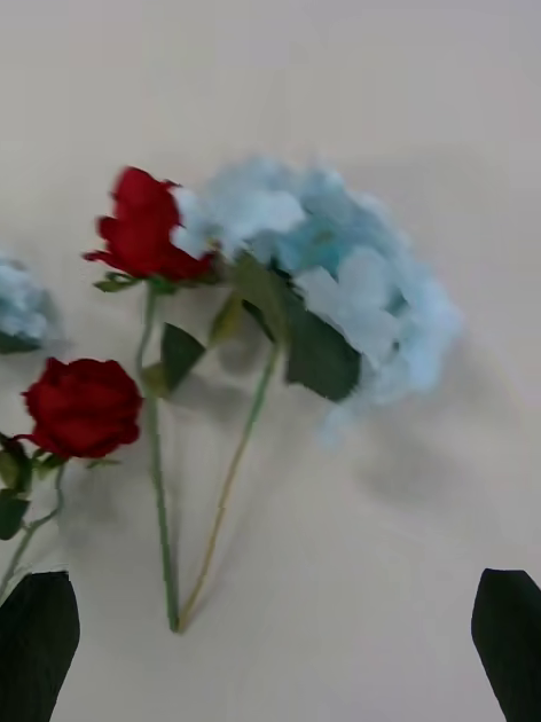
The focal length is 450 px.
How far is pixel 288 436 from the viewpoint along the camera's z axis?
303mm

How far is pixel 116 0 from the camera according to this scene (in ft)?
1.40

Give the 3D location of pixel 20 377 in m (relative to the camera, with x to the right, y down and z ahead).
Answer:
(-0.232, 0.015, 0.412)

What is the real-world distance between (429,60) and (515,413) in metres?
0.23

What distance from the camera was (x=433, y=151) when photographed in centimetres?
28.8

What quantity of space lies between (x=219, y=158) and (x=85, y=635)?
0.39m

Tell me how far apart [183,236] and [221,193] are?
3.4 centimetres

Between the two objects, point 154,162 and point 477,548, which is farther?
point 154,162

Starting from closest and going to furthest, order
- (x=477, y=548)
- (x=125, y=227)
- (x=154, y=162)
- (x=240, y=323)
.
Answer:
1. (x=477, y=548)
2. (x=125, y=227)
3. (x=240, y=323)
4. (x=154, y=162)

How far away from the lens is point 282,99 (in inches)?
13.29

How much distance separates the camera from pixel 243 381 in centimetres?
32.0

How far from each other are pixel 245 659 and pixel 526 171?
35.3 cm

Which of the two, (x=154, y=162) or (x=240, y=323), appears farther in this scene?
(x=154, y=162)

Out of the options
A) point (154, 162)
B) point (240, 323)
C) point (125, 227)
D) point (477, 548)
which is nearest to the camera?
point (477, 548)

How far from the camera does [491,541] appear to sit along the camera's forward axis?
0.816 feet

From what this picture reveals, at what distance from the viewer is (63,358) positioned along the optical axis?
39.2 centimetres

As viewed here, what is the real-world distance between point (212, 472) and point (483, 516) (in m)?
0.17

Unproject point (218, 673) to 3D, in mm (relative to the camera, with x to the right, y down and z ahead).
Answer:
(-35, 212, 301)

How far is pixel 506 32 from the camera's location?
280mm

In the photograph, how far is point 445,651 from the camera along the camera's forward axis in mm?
250

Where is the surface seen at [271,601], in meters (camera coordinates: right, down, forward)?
(0.000, 0.157, 0.293)

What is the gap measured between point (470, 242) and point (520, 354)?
7.4 centimetres

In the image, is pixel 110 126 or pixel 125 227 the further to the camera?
pixel 110 126
